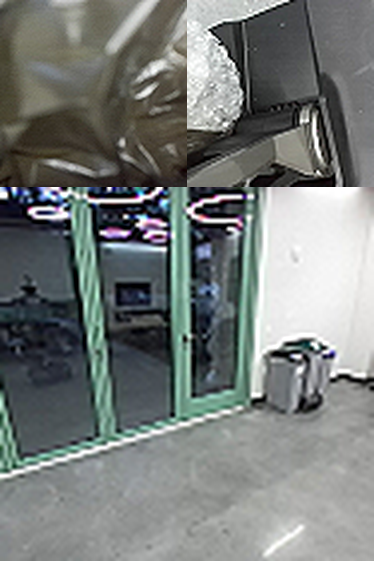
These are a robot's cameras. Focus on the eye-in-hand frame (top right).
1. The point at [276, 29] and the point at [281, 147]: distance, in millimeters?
368 mm
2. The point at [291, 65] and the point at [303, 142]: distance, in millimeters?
273 mm
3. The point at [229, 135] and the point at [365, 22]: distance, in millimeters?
360 mm
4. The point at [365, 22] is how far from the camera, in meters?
0.456 m
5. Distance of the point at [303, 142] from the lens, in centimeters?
31.7 cm
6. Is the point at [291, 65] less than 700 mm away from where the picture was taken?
yes
